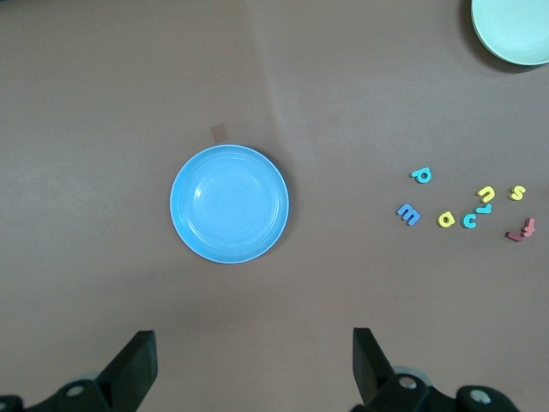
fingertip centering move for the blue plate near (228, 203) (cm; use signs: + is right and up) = -7.4, +3.6
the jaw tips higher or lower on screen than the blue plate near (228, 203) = lower
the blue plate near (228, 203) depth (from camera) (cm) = 57.1
